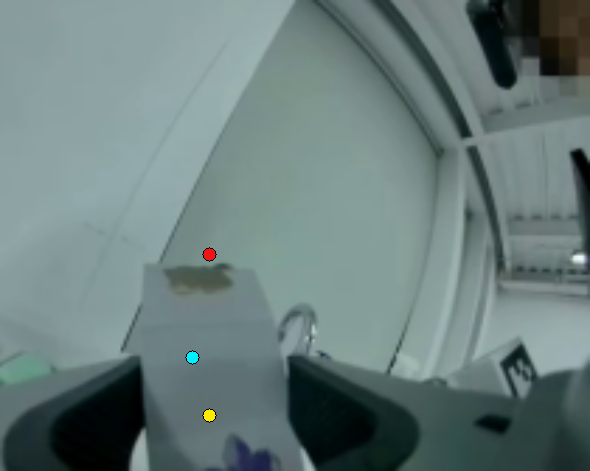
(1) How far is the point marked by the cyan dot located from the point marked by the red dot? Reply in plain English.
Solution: Straight line: 58.0cm.
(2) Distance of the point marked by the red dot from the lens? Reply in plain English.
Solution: About 60.5cm.
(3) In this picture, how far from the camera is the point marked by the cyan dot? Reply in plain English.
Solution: Looks like 6.1cm.
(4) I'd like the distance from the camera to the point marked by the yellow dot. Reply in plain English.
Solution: Around 5.4cm.
